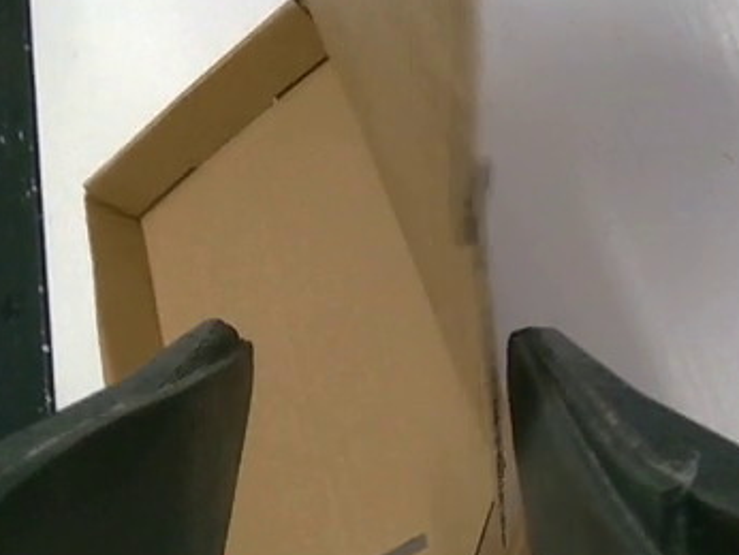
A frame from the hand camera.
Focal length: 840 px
[INFO] sensor-to-spot at pixel 588,20 distance (centimeters): 30
[INFO] sensor-to-spot at pixel 308,109 distance (centimeters): 35
[INFO] sensor-to-spot at pixel 624,1 distance (centimeters): 29
